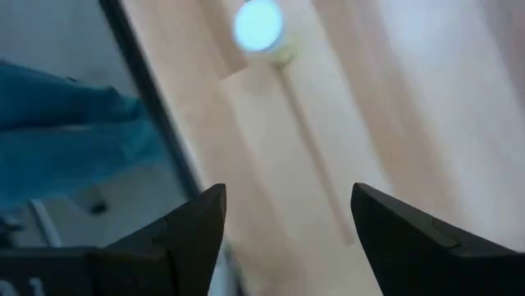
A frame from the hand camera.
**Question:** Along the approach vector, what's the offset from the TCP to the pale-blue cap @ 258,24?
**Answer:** 5.8 cm

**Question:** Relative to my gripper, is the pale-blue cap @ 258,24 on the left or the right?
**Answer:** left

